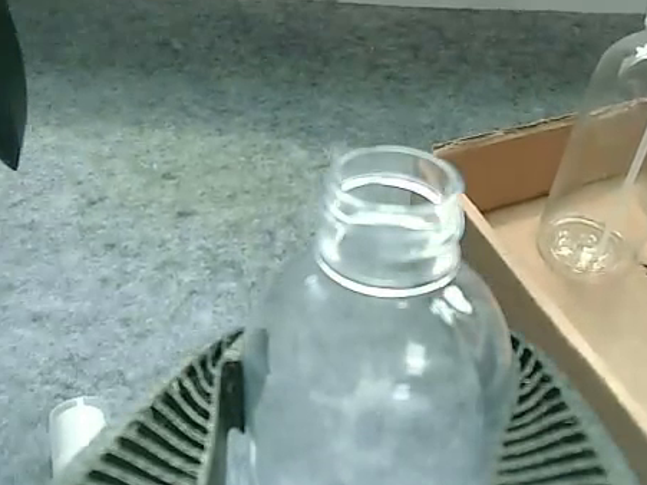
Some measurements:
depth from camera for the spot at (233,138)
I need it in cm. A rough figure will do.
33cm
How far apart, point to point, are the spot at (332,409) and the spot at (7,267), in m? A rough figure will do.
0.21m
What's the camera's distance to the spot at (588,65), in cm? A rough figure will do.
38cm
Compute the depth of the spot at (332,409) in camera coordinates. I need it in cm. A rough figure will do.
10cm
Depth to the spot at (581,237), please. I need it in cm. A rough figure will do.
26cm
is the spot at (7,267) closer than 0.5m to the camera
yes
